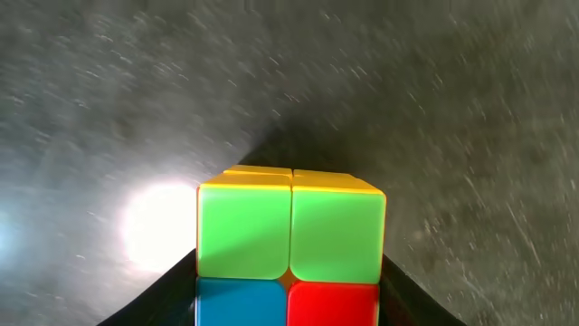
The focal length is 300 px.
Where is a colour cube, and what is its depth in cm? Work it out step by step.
Pixel: (290, 223)
Edges: (197, 245), (382, 248)
Size in pixels = √((382 − 197)² + (248 − 245)²) = 185 px
Real size ≈ 4.9 cm
Depth = focal length × real size / size in pixels = 300 × 4.9 / 185 = 7.9 cm
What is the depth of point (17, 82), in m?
0.124
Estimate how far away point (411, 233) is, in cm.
13.3
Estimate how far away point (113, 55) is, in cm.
12.5
